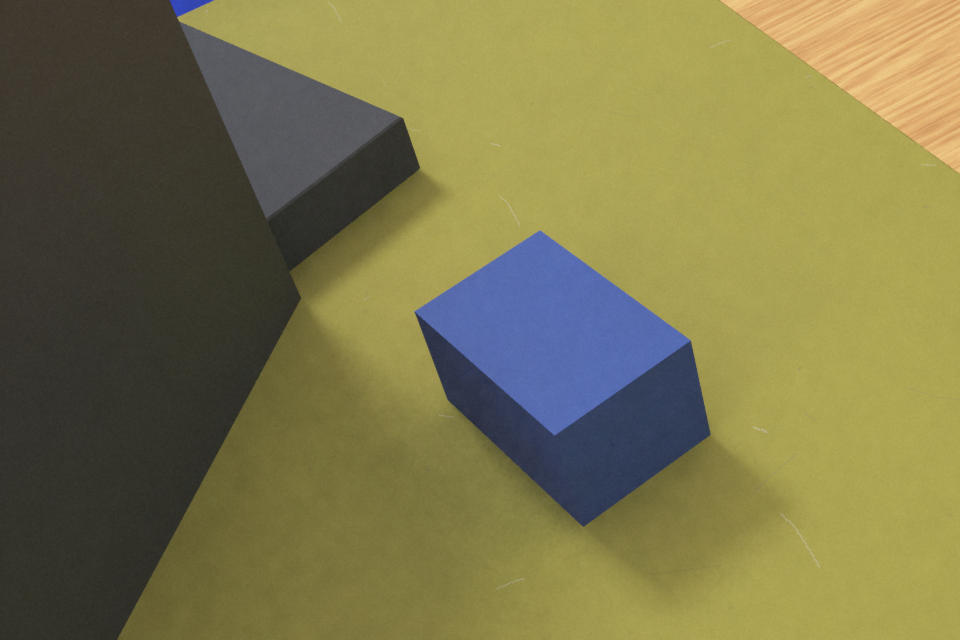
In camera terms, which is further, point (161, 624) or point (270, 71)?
point (270, 71)

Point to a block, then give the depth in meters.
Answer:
[566,374], 0.420 meters

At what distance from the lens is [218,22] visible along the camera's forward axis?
700mm

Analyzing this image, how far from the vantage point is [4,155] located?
389 mm

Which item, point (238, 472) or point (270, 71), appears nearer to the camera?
point (238, 472)

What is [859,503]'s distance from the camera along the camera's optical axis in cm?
41.3

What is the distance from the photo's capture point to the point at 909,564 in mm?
395

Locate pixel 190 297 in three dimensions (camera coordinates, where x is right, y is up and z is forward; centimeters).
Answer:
(-9.1, 0.7, 47.2)

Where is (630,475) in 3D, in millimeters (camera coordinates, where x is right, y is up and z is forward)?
(43, -45, 432)

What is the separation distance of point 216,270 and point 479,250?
0.320 ft

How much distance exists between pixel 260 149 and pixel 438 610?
0.217 m

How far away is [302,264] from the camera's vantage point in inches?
21.71

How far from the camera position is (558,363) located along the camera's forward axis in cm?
42.4

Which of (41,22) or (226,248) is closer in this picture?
(41,22)

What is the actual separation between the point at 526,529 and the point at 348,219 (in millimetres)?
170

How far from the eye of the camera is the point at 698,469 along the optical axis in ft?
1.430

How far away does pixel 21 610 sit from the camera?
0.403 m
